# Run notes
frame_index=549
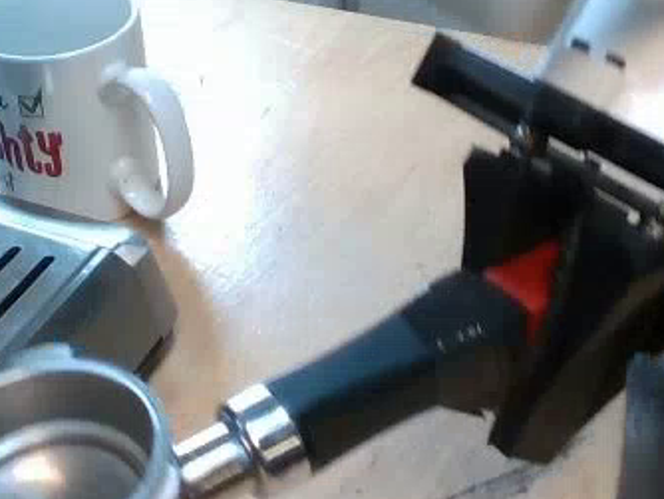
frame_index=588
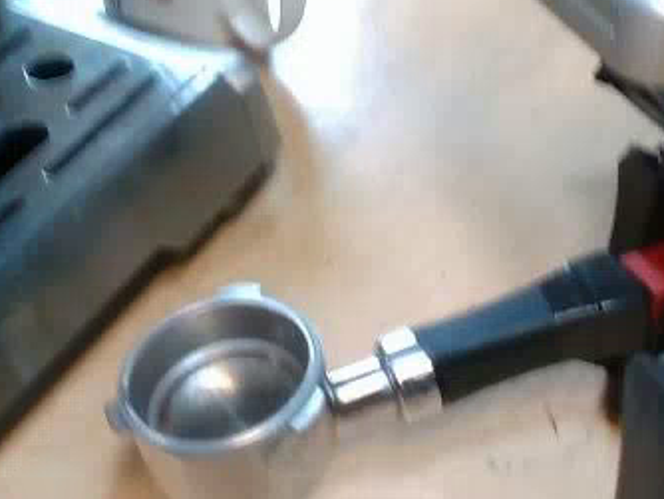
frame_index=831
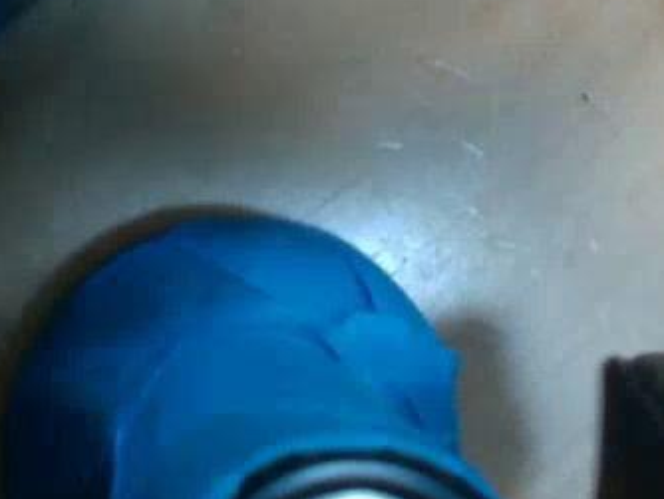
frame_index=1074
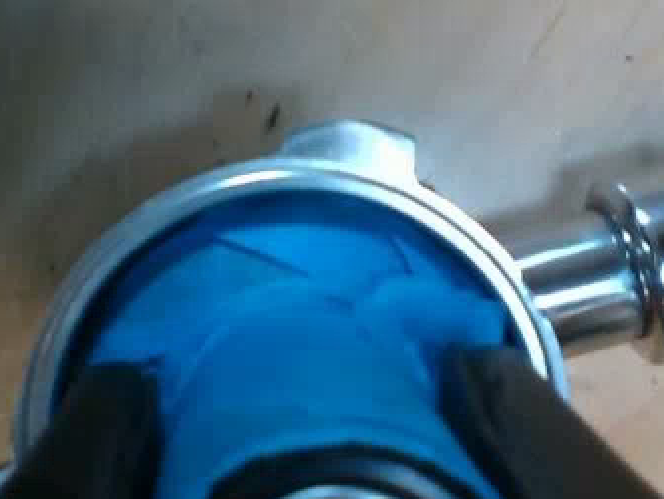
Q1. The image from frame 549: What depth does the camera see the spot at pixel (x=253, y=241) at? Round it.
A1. 56 centimeters

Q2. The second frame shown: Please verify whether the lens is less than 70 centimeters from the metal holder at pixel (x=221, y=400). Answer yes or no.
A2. yes

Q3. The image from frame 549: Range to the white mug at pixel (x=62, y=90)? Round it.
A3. 52 centimeters

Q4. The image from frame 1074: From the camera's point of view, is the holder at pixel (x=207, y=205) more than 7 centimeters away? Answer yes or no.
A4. yes

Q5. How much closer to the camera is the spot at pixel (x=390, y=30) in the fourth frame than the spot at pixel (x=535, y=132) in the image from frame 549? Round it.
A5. 15 centimeters

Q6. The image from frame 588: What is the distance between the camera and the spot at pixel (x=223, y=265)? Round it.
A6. 45 centimeters

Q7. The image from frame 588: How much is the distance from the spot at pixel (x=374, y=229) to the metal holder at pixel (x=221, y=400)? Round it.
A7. 12 centimeters

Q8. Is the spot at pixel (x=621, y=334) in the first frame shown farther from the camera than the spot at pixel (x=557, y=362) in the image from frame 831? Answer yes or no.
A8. yes

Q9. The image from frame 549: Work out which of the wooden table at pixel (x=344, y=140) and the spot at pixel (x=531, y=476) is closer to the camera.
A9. the spot at pixel (x=531, y=476)

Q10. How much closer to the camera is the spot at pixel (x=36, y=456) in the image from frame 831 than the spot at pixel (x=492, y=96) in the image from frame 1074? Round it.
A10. 5 centimeters

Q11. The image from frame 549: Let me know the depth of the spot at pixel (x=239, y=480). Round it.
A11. 29 centimeters

